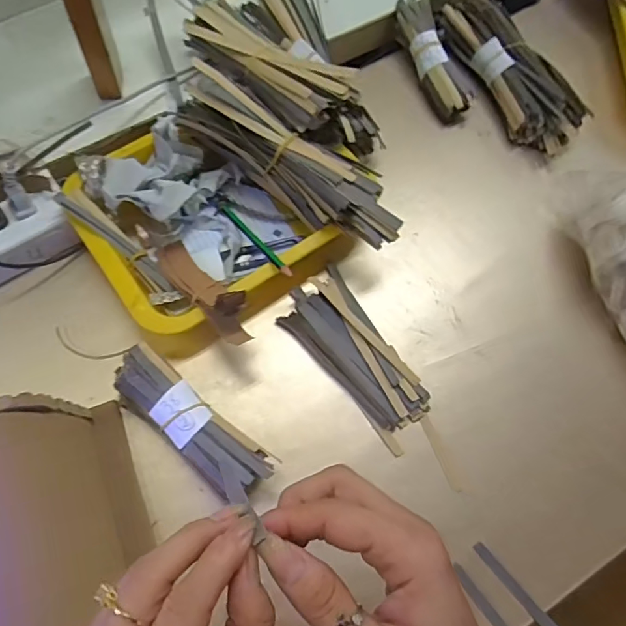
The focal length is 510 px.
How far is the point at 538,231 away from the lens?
52.4 cm

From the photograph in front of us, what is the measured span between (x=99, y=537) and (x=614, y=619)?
1134 millimetres

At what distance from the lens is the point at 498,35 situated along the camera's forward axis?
1.873 feet

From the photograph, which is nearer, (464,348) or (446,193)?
(464,348)

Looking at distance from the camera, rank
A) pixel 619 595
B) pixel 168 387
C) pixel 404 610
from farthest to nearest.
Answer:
pixel 619 595, pixel 168 387, pixel 404 610

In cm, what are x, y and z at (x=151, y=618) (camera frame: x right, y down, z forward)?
(-6.1, 11.6, 18.4)

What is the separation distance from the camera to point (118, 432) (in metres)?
0.415

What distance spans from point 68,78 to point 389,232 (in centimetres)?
37.0

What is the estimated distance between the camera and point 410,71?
24.04 inches

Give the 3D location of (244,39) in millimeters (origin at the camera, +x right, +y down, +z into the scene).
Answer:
(-66, -259, 492)

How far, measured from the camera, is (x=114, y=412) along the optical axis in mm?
419

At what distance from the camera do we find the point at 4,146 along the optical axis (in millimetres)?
467

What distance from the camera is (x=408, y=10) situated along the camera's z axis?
0.582m

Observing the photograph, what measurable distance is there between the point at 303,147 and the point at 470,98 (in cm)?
21.8

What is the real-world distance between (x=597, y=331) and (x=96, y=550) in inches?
18.11

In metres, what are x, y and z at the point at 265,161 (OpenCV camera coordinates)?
(-0.045, -0.138, 0.469)

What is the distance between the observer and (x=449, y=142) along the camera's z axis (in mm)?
573

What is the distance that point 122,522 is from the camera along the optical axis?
38.0cm

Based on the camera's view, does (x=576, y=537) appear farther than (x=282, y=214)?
No

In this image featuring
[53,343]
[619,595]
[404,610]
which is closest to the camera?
[404,610]

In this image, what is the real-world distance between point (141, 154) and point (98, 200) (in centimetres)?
6.6

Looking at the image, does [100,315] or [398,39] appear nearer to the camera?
[100,315]

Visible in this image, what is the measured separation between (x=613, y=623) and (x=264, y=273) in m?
1.117
